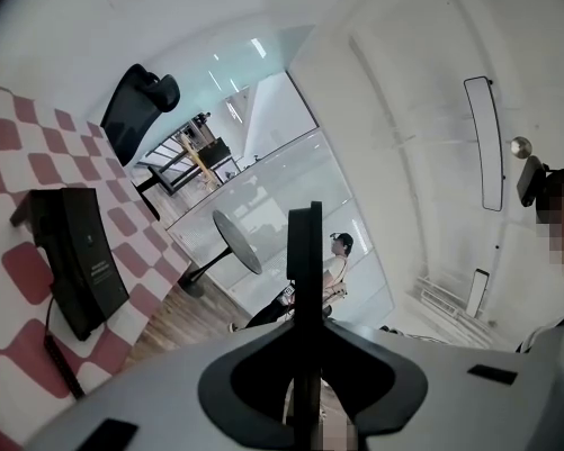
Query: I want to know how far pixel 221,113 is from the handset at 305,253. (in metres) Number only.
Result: 3.94
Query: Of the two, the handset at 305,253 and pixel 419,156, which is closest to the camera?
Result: handset at 305,253
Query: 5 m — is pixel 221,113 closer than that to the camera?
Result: yes
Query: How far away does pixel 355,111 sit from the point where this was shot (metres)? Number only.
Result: 1.96
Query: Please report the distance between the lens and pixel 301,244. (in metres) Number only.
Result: 0.10
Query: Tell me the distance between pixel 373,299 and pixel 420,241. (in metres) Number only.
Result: 1.57
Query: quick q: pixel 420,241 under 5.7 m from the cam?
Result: yes
